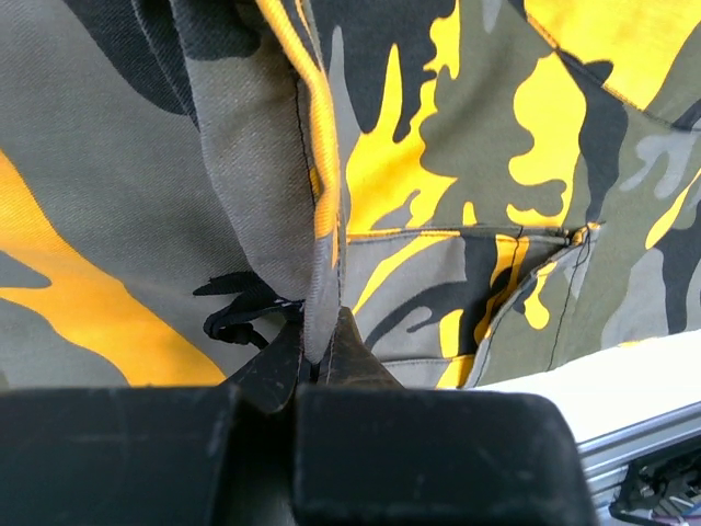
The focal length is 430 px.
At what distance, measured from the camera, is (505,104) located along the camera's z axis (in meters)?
0.168

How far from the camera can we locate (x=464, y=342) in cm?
22.3

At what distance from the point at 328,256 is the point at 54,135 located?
3.98 inches

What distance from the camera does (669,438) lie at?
1.285 feet

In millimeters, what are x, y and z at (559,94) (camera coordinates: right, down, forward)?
(86, -69, 170)

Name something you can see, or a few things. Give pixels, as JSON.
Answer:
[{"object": "cloth", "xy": [313, 218]}]

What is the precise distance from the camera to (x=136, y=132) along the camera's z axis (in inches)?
5.52

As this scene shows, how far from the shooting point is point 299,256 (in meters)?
0.127

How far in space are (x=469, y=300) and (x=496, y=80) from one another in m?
0.099

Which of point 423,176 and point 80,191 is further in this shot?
point 423,176

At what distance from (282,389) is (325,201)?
0.145 ft

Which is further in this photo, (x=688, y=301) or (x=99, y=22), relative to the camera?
(x=688, y=301)

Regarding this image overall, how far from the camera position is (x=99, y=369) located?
7.02 inches

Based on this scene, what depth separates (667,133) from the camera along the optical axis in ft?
0.603

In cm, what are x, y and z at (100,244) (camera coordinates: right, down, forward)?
(-8.5, -0.8, 15.1)

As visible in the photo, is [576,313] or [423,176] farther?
[576,313]

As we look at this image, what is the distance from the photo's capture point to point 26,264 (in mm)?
151

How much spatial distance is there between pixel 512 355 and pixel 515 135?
0.117 meters
